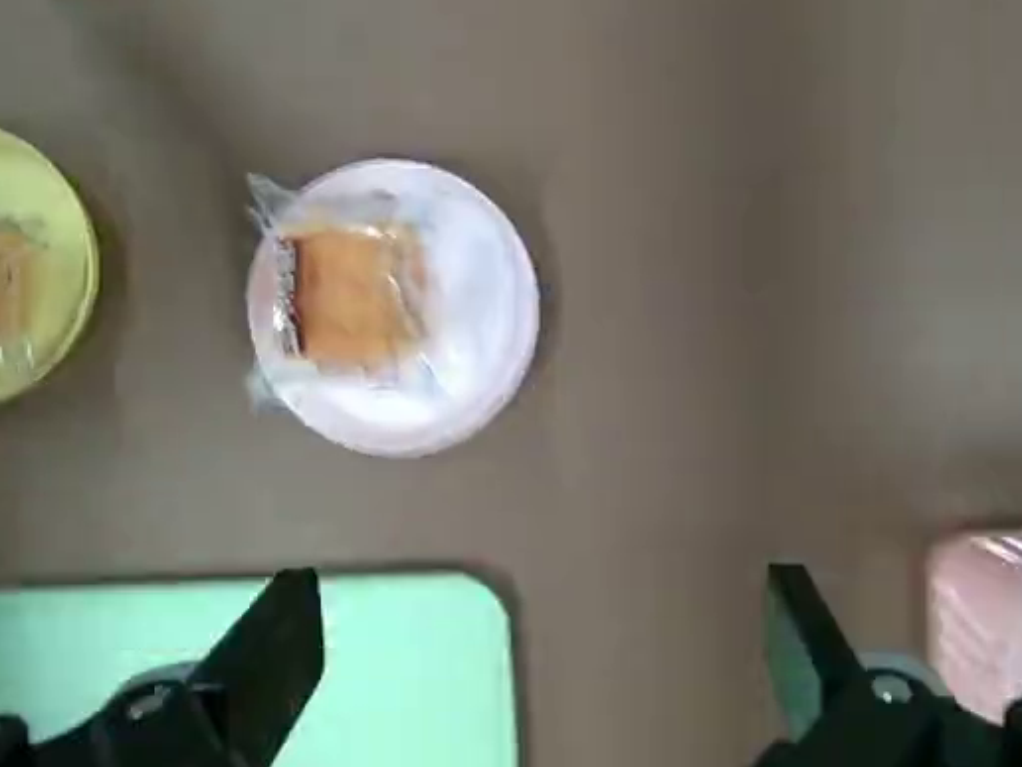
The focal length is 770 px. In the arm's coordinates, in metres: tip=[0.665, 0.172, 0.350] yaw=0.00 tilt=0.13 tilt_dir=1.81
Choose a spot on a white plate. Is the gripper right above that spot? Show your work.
White plate: at (482, 369)
Going straight down, the gripper lands at: (598, 394)
Gap right in the image ~ -0.074 m
Gap up in the image ~ 0.016 m
Image right, in the arm's axes = (cos(yaw), sin(yaw)) = (cos(0.00), sin(0.00)) = (1.000, 0.000)
Image up, in the arm's axes = (-sin(yaw), cos(yaw)) = (0.000, 1.000)
Move = gap right * image right + gap up * image up = -0.074 * (1.000, 0.000) + 0.016 * (0.000, 1.000) = (-0.074, 0.016) m
Target = tip + move = (0.665, 0.172) + (-0.074, 0.016) = (0.591, 0.188) m
Length of the move = sqrt((-0.074)**2 + 0.016**2) = 0.076 m
Lined up (within 0.02 m)? 0.076 >= 0.02, so no
